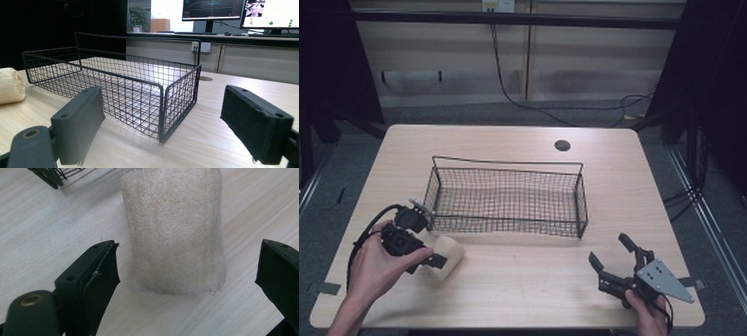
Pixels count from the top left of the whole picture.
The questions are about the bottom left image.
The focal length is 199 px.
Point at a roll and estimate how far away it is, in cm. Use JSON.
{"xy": [174, 226], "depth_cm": 10.8}
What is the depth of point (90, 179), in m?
0.157
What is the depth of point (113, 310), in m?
0.160
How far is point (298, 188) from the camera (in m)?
0.196
